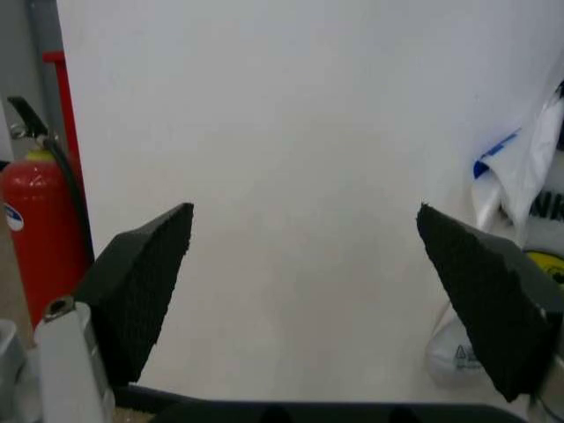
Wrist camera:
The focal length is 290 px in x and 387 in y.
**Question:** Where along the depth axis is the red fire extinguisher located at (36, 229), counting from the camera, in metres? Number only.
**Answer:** 0.559

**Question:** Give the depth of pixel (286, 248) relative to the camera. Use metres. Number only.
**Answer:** 0.516

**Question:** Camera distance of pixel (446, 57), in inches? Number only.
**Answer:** 16.2

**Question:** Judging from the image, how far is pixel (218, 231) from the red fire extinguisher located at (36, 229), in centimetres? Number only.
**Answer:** 36.8

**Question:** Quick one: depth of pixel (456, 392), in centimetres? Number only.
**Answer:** 52.0

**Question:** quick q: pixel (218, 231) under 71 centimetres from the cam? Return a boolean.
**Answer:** true

